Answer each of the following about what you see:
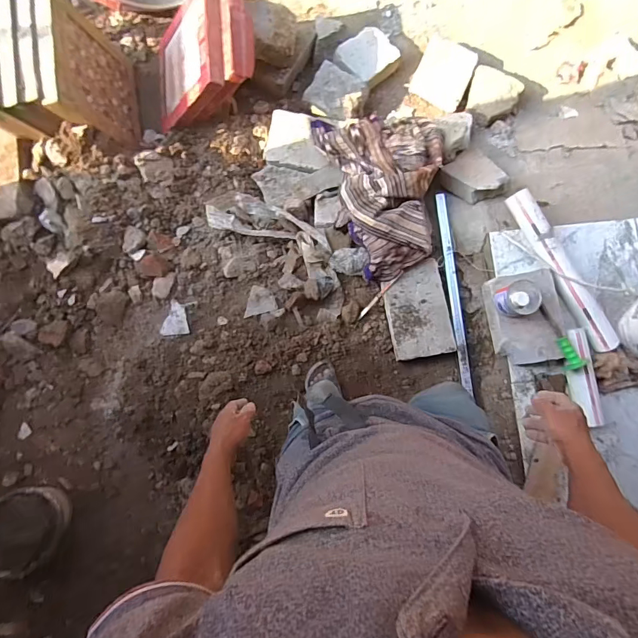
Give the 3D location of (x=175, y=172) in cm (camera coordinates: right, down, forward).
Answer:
(-50.8, -52.3, 142.4)

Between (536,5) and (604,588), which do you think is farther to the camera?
(536,5)

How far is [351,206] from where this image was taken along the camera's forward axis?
4.240ft

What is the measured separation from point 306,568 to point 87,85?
159.8 centimetres

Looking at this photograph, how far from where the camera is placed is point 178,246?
1.395 metres

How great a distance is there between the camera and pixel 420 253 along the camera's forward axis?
1.292 meters

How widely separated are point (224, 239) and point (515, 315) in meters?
0.985

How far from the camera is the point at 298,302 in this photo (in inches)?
54.14

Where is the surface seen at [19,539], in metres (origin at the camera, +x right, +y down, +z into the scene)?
(-0.807, 0.591, 1.120)

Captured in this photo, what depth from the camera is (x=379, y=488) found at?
1.035 feet

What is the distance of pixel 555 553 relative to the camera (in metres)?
0.238

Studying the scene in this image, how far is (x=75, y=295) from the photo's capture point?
4.369ft

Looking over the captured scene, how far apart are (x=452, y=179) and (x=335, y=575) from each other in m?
1.318

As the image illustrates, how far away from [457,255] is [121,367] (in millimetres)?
1189

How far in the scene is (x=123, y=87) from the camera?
1.483 metres

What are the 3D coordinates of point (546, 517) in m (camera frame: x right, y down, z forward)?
(0.153, 0.132, 0.271)

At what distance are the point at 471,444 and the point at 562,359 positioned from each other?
2.754 ft

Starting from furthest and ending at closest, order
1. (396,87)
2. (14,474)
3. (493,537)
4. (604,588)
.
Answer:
(396,87) → (14,474) → (493,537) → (604,588)

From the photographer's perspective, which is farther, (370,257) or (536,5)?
(536,5)

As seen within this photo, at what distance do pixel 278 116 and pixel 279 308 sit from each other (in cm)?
71.6

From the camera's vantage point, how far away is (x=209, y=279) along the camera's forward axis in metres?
1.400

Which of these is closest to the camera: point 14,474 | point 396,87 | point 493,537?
point 493,537

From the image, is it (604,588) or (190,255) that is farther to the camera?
(190,255)
